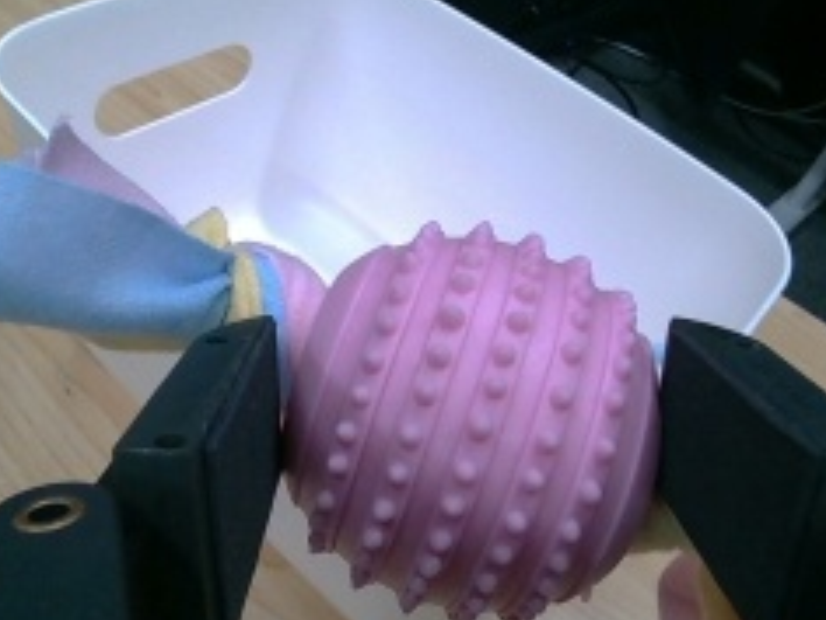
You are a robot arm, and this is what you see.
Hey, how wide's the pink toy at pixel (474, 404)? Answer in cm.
4.6cm
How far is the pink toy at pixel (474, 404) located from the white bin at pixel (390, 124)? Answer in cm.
31.6cm
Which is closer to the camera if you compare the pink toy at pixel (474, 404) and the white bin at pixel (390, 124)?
the pink toy
